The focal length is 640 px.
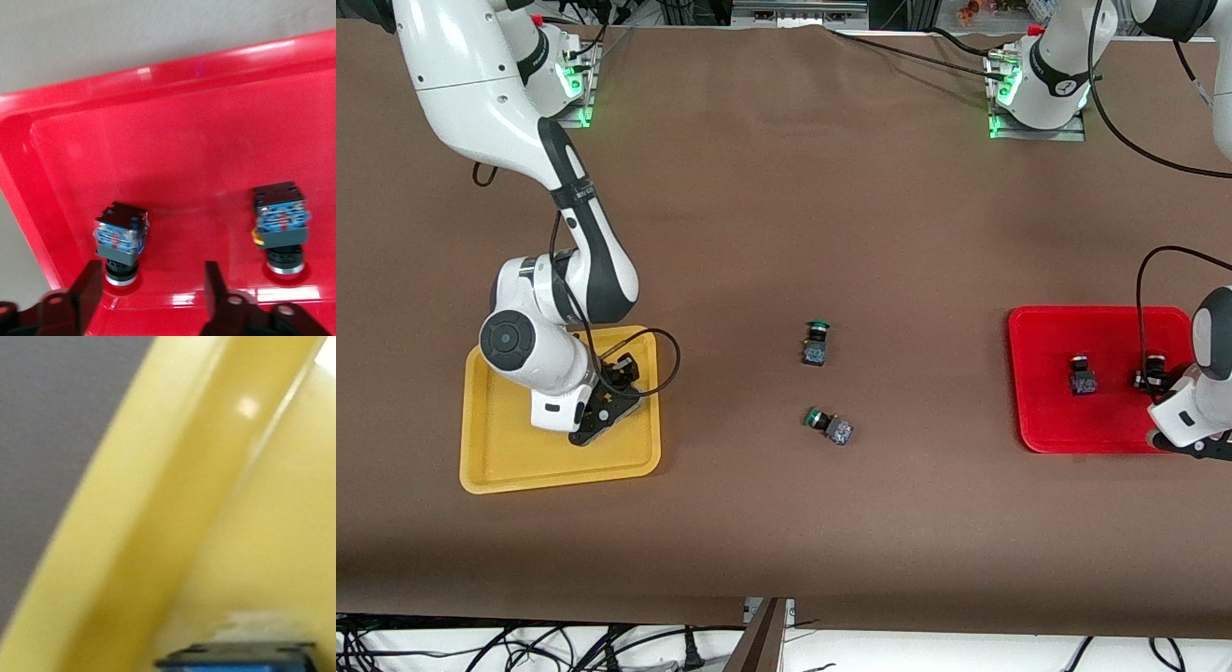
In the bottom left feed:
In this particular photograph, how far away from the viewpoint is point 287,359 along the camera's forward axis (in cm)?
15.0

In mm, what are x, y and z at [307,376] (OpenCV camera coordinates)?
(34, -31, 154)

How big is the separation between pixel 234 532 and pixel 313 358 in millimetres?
47

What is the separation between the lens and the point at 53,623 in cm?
14.2

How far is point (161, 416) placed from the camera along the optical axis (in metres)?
0.14

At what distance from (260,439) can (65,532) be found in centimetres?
5.1

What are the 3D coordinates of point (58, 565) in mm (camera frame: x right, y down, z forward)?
(-22, 13, 141)

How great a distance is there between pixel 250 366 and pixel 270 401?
0.045ft

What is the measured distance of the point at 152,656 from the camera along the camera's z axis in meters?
0.17

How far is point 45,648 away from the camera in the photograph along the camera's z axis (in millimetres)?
143

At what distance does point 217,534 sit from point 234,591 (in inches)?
0.60

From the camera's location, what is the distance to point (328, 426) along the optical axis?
6.03 inches

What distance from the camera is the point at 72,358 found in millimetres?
172

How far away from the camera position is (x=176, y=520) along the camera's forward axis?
0.15 m

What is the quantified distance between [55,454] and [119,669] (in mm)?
57

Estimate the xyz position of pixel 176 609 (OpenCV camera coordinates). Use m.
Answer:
(0.002, 0.027, 0.167)

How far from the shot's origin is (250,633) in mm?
161
